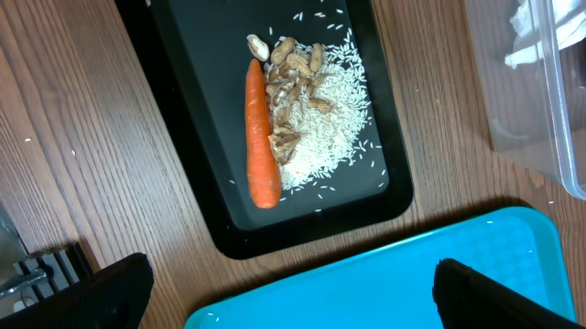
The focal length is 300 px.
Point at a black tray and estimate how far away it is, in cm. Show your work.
Location: (188, 33)
Edge pixels: (169, 132), (387, 75)
Size in pixels = √((387 − 169)² + (132 − 75)²) = 225 px
Actual size ≈ 19.3 cm
Distance from the camera = focal length × actual size ÷ size in pixels = 300 × 19.3 ÷ 225 = 25.7 cm
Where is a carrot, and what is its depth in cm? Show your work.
Location: (263, 173)
Edge pixels: (249, 64), (267, 208)
Size in pixels = √((267 − 249)² + (208 − 64)²) = 145 px
Actual size ≈ 13.0 cm
Distance from the camera = focal length × actual size ÷ size in pixels = 300 × 13.0 ÷ 145 = 26.9 cm
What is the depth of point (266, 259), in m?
0.323
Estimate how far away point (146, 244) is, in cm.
32.0
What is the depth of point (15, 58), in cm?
27.6
